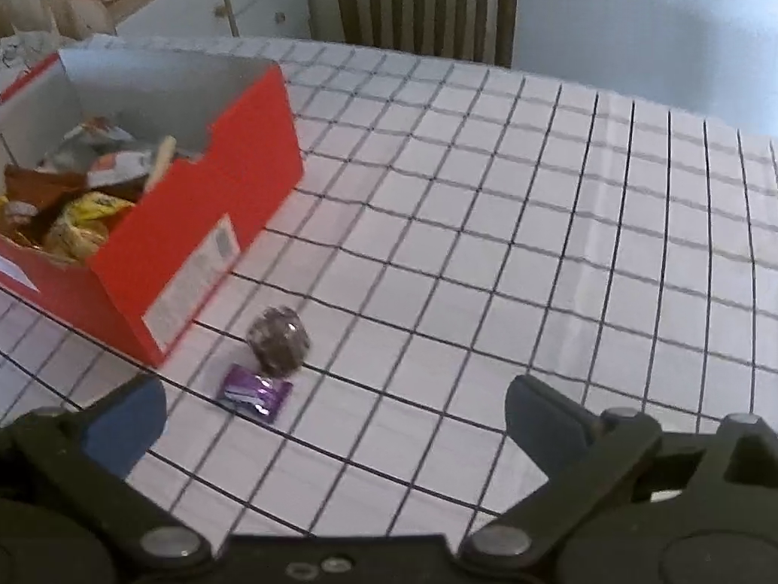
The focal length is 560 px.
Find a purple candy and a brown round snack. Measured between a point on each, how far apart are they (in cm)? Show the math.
Purple candy: at (247, 390), depth ≈ 31.7 cm
Brown round snack: at (276, 336), depth ≈ 31.4 cm
Gap across the image ≈ 3.8 cm
Depth gap = 31.7 − 31.4 = 0.3 cm
Total distance = √(gap across the image² + depth gap²) = √(3.8² + 0.3²) = 3.8 cm
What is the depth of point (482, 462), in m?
0.28
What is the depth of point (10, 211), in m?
0.38
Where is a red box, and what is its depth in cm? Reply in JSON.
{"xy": [209, 92], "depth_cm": 43.3}
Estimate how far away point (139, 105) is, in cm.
48.5
